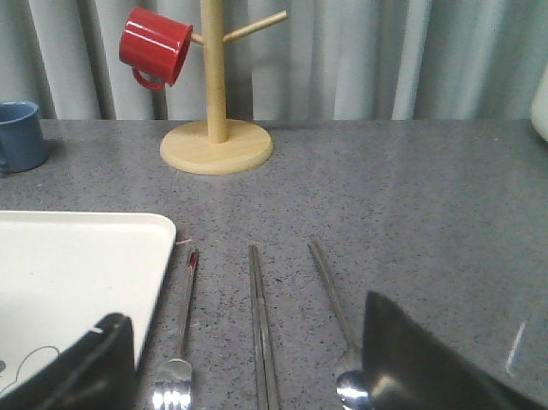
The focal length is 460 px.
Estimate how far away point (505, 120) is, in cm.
67.2
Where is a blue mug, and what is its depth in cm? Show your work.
Position in the image: (9, 135)
Opposite edges: (3, 102), (15, 172)
Apparent span = sqrt((15 - 3)**2 + (172 - 102)**2) = 71 px
Real span ~ 9.2 cm
Distance from the camera = focal length * real span / apparent span = 460 * 9.2 / 71 = 59.6 cm
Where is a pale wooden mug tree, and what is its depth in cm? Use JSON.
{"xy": [215, 113], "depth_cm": 59.5}
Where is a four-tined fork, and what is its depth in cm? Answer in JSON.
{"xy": [178, 350], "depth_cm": 34.0}
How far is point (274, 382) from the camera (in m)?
0.320
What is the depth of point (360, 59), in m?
0.644
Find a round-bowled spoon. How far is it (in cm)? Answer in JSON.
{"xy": [355, 384], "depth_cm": 31.6}
